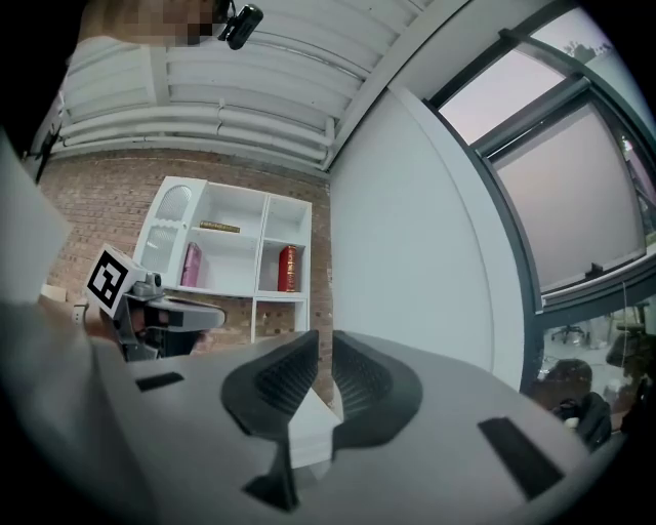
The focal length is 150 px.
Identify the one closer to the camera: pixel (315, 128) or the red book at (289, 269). the red book at (289, 269)
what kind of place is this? indoor room with brick wall and big window
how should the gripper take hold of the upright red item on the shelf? Close the jaws on its two sides near the middle and pull it straight out of the compartment.
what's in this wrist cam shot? A fisheye view past dark gripper jaws of a white shelf unit with a few books on it, next to a brick wall, with a second gripper device on the left and a large window on the right.
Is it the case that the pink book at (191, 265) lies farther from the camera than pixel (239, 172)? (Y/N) N
